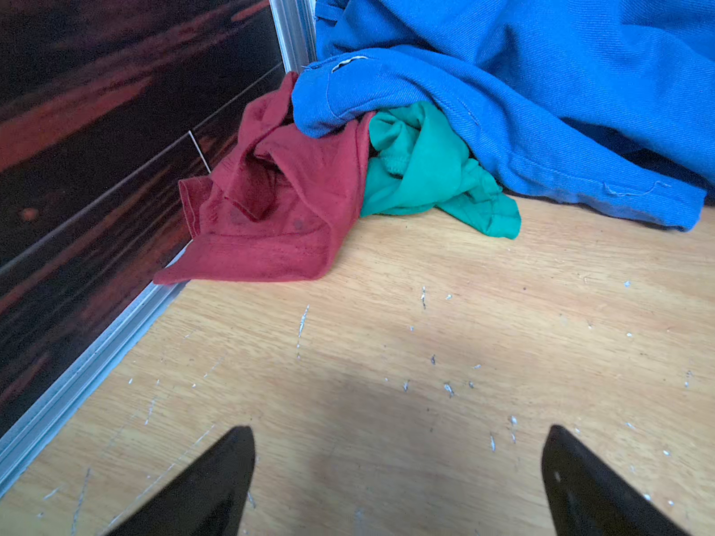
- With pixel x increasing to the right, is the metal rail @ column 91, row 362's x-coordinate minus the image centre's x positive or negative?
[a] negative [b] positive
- [a]
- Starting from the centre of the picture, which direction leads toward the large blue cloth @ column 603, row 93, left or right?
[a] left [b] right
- [b]
